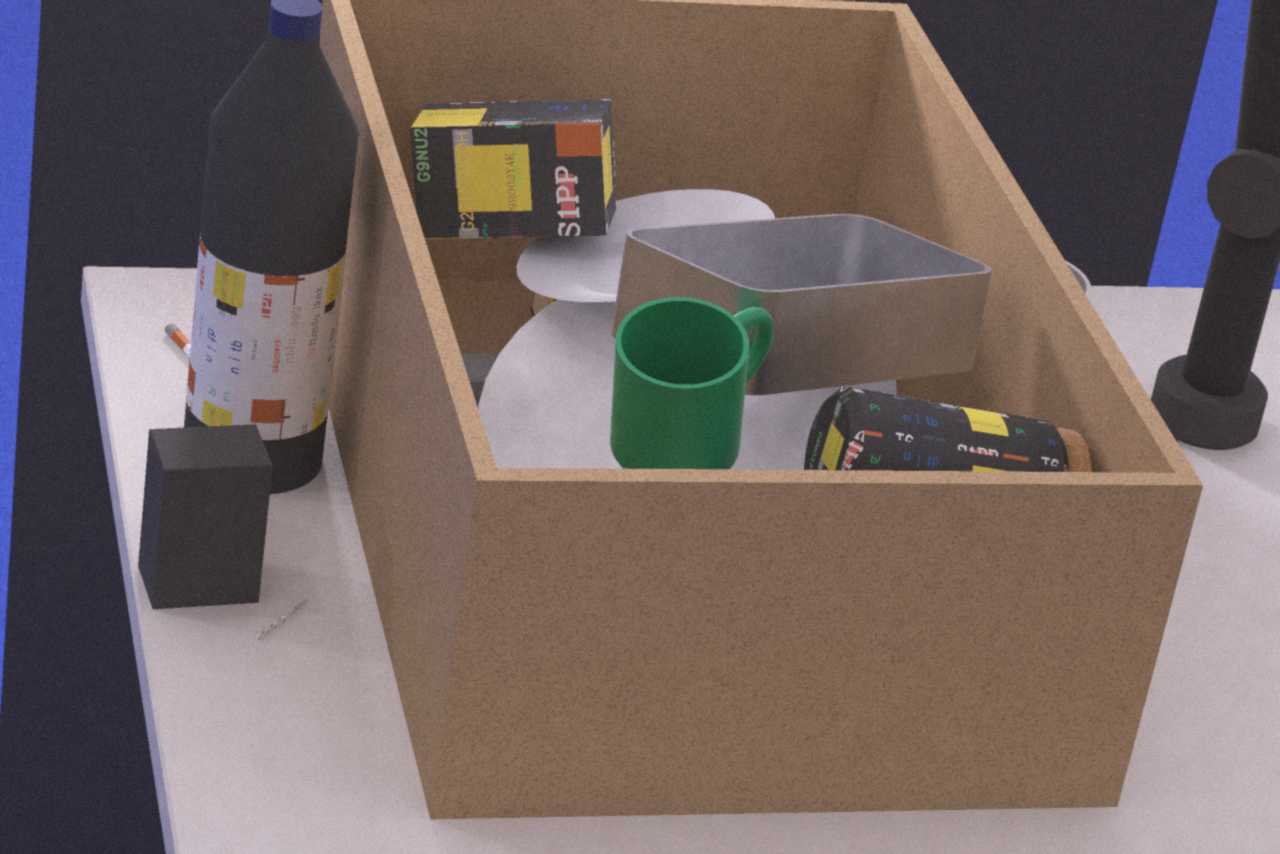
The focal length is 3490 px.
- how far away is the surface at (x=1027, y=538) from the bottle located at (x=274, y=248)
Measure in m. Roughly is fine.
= 0.5
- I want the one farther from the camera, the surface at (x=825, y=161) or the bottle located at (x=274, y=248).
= surface at (x=825, y=161)
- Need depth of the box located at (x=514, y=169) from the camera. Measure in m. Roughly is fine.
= 2.2
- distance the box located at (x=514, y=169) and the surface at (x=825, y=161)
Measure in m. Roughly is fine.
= 0.3
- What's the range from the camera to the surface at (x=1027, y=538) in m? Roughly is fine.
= 1.9
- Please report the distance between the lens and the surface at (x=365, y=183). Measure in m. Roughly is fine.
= 2.1
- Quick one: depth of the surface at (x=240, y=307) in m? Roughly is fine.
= 2.1
